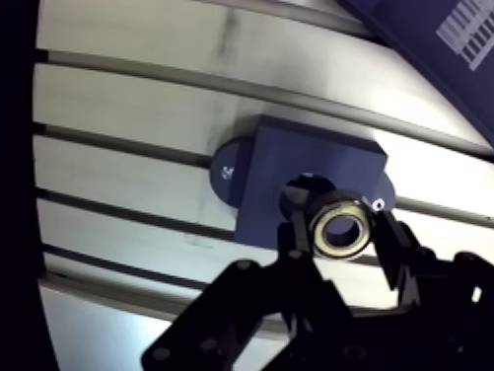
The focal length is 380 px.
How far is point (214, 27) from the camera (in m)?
0.196
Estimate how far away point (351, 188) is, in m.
0.215
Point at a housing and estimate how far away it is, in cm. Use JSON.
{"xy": [274, 168], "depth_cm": 20.8}
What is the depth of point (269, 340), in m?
0.287
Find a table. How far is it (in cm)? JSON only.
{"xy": [136, 108], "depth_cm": 21.5}
